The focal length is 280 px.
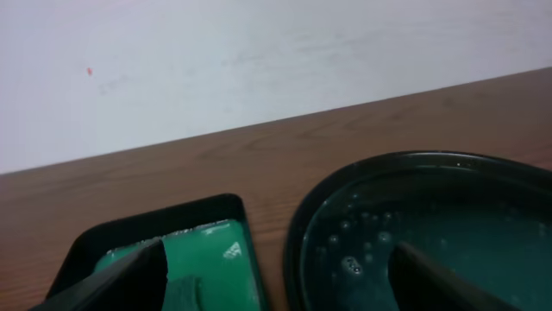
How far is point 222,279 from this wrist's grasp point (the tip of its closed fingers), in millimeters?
209

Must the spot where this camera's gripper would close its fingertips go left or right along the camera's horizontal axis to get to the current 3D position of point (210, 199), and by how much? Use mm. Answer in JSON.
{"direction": "left", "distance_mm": 81}

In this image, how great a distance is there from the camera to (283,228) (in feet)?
1.11

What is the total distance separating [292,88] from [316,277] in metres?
0.42

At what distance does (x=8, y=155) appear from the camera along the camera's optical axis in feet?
1.76

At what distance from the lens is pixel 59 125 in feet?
1.75

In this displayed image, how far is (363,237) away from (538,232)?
17.6cm

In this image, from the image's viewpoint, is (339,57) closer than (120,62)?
No

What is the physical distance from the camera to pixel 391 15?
0.58 meters

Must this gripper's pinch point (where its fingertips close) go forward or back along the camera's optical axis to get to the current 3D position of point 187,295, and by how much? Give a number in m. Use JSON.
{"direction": "forward", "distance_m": 0.152}

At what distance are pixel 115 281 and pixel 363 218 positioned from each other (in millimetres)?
304

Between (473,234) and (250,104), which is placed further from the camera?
(250,104)

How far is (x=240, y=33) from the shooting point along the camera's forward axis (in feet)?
1.73

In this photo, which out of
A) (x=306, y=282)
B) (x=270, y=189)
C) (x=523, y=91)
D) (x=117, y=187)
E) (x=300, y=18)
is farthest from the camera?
(x=523, y=91)

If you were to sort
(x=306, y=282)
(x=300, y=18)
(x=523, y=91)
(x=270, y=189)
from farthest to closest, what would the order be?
(x=523, y=91) → (x=300, y=18) → (x=270, y=189) → (x=306, y=282)

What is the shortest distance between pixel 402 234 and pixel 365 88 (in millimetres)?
415

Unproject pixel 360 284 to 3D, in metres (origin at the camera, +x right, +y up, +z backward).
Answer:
(0.076, -0.120, -0.260)

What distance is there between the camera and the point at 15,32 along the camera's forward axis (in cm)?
45.5

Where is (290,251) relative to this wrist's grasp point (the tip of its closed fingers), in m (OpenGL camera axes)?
(0.013, -0.066, -0.196)

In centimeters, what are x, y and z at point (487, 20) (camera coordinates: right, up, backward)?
(47.6, 30.9, -62.9)

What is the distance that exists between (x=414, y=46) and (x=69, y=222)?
2.383ft

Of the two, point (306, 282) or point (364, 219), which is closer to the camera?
point (306, 282)

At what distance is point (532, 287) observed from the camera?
0.24 meters

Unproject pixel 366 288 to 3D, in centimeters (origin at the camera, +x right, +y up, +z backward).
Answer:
(8.1, -12.1, -25.6)

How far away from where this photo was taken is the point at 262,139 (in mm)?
553

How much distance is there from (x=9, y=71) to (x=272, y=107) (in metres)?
0.47

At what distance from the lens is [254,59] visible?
556 mm
